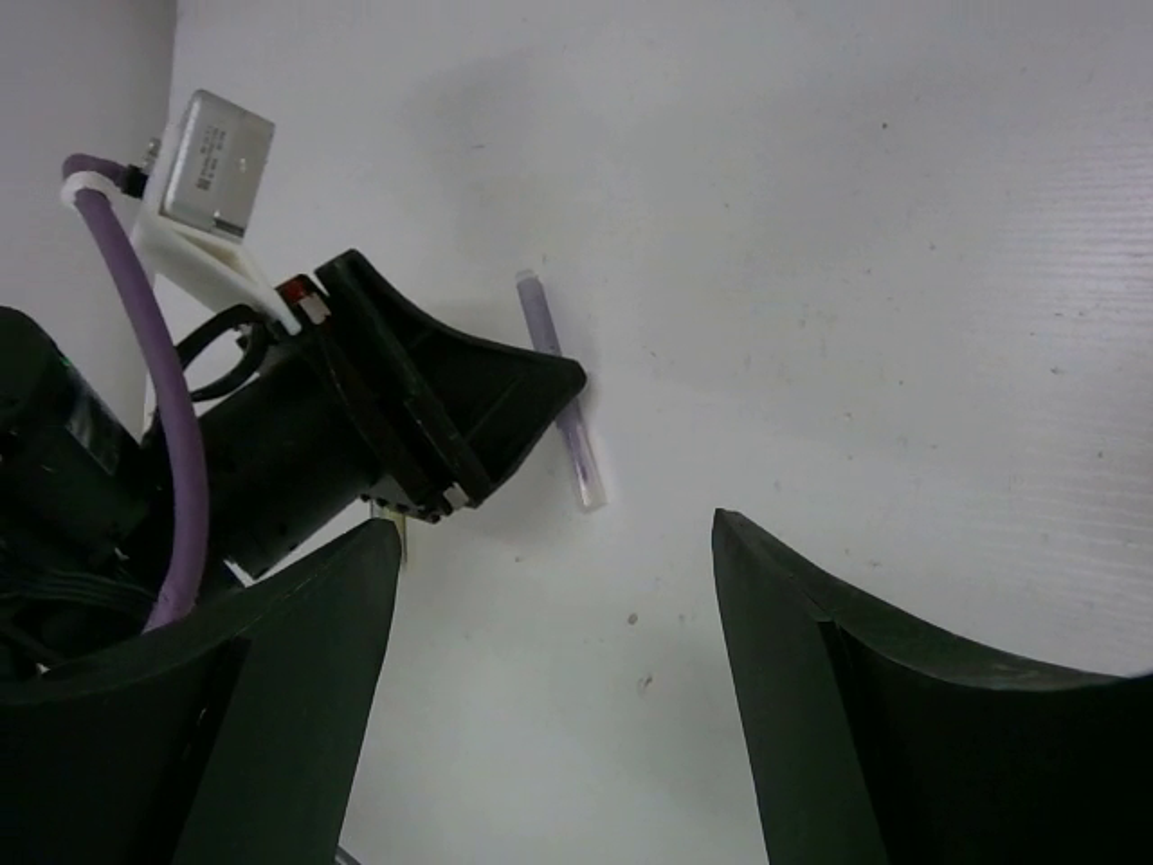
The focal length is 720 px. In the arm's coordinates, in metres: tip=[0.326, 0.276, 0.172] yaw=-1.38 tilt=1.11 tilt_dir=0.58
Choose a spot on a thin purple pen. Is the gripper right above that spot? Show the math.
Thin purple pen: pixel (543, 332)
Where the gripper would land: (810, 518)
Offset right in the picture ≈ -0.121 m
Offset up in the picture ≈ 0.089 m
Picture right, in the arm's axes = (cos(yaw), sin(yaw)) = (cos(-1.38), sin(-1.38)) = (0.190, -0.982)
Picture up, in the arm's axes = (-sin(yaw), cos(yaw)) = (0.982, 0.190)
Move = offset right × picture right + offset up × picture up = -0.121 × (0.190, -0.982) + 0.089 × (0.982, 0.190) = (0.064, 0.136) m
Goal = tip + move = (0.326, 0.276) + (0.064, 0.136) = (0.390, 0.412) m
Length of the move = √(0.064² + 0.136²) = 0.150 m
Lined up (within 0.02 m)? 0.150 ≥ 0.02, so no
